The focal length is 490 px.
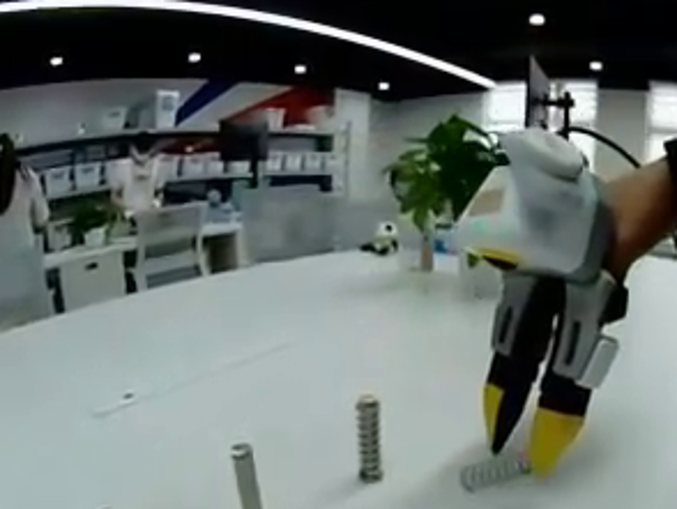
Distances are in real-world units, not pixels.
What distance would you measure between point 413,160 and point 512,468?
682 mm

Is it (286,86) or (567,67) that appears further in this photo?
(286,86)

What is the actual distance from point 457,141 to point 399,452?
66.0cm

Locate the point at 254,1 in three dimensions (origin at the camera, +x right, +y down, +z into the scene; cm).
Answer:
(-89.2, -234.3, 402.0)

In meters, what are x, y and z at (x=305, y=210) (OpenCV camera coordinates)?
(-0.168, -0.218, 2.408)

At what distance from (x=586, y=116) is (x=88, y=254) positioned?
17.321 feet

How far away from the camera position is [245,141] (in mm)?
4253

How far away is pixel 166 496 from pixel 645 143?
5.760m

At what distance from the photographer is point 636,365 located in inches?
18.63

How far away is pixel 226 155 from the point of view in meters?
4.213

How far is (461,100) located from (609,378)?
6.631 m

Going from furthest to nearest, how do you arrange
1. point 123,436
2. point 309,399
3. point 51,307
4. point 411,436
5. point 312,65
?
point 312,65 → point 51,307 → point 309,399 → point 123,436 → point 411,436

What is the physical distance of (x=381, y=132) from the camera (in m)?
7.455

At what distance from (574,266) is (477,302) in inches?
22.22

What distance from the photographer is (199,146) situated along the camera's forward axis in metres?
5.767

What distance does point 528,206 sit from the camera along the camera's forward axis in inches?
9.20

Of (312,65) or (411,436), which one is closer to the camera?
(411,436)

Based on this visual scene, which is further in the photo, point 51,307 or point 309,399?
point 51,307

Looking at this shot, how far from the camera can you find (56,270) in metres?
2.460

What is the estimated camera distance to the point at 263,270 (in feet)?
4.094

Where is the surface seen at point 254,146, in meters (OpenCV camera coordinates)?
(-0.776, -0.986, 4.294)

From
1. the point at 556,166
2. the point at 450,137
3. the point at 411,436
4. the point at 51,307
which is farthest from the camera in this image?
the point at 51,307

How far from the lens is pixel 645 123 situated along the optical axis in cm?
466.6
